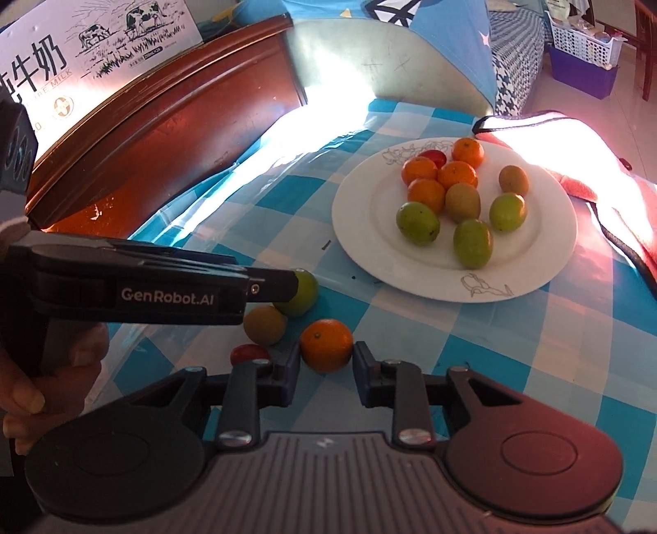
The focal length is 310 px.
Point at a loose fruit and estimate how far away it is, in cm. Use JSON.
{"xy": [265, 324], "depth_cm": 19.3}
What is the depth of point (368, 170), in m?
0.28
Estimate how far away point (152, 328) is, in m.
0.25
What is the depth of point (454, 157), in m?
0.25
